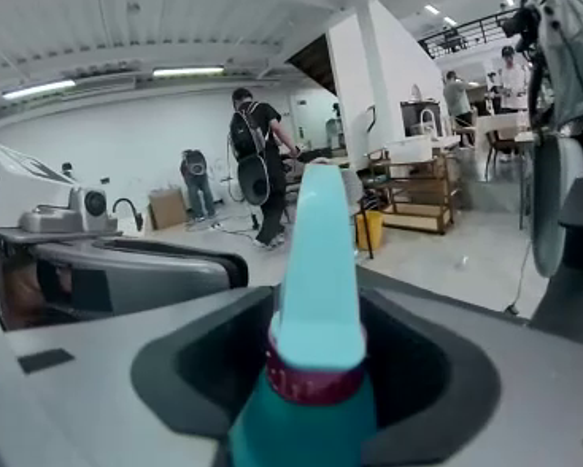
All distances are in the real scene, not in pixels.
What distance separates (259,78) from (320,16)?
2281mm

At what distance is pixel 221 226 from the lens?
3.687m

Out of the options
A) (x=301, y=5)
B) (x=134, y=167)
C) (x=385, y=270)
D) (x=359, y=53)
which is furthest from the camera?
(x=134, y=167)

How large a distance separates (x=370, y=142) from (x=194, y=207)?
10.726 ft

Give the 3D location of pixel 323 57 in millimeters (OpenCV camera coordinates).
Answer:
(528, -3081, 3477)

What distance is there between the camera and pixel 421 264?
164.3 centimetres

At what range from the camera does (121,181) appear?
421.9cm

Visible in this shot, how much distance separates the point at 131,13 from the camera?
67.68 inches

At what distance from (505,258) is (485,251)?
0.550 feet

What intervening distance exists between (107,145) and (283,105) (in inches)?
147.48

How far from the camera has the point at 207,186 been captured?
13.499ft

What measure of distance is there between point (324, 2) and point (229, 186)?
3.859 m

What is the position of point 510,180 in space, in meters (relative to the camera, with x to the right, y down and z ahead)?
(2.151, -0.400, 1.783)

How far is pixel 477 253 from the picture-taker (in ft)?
4.969

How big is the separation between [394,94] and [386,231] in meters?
1.586

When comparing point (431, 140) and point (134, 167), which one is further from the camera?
point (134, 167)

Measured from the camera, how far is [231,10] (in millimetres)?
2153

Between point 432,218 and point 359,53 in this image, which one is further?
point 359,53

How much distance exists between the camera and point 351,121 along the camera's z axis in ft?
10.634

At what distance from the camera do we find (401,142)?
1780mm

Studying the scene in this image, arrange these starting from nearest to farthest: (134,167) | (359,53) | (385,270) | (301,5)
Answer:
(385,270)
(301,5)
(359,53)
(134,167)

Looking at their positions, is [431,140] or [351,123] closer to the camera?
[431,140]

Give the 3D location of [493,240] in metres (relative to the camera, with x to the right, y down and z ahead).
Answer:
(1.574, 0.142, 1.564)
